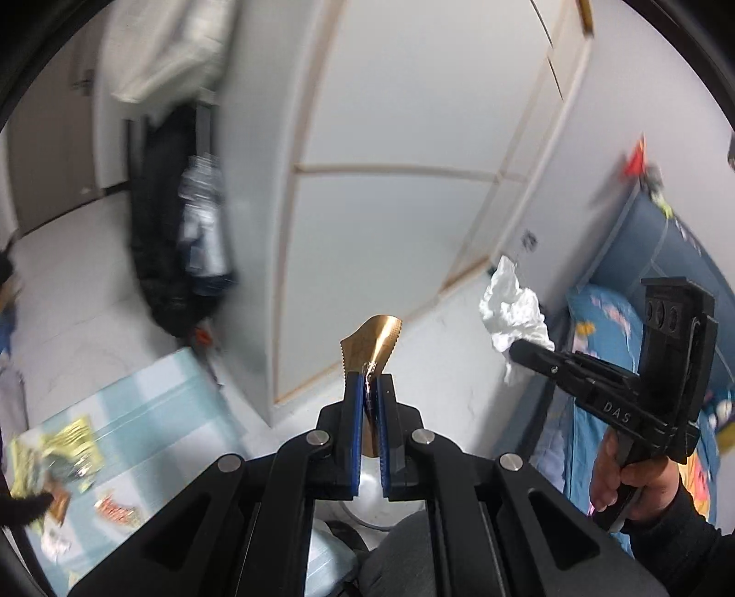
What is the distance between the camera and the surface at column 528, row 450?
A: 0.189 m
B: 0.276 m
C: 0.590 m
D: 0.403 m
C

How much depth separates the surface at column 511, row 132 from the surface at column 498, row 448?
A: 0.157 m
B: 0.096 m
C: 0.059 m
D: 0.257 m
A

Compute the depth of the surface at column 150, row 421 in camera coordinates.
A: 0.526 m
B: 0.281 m
B

Can you tell if the surface at column 388, row 505 is more than 0.87 m away from the camera?
A: Yes
B: No
B

Could you estimate how far the surface at column 608, row 324 is from the camera?
A: 1.111 m
B: 1.650 m
C: 0.748 m
D: 0.503 m
C

